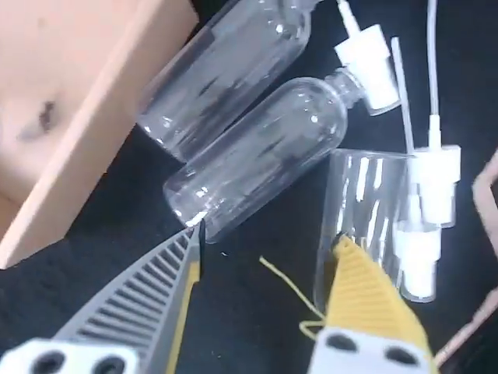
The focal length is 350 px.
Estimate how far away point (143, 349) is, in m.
0.079
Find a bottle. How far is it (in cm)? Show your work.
Location: (294, 128)
Opposite edges: (181, 220), (355, 78)
Span in pixels = sqrt((355 - 181)**2 + (220 - 78)**2) = 225 px
Actual span ~ 11.8 cm
Depth = focal length * actual span / span in pixels = 350 * 11.8 / 225 = 18.4 cm
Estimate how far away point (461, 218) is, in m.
0.200
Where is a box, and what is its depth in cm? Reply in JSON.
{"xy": [83, 56], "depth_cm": 21.0}
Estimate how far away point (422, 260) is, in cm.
18.7
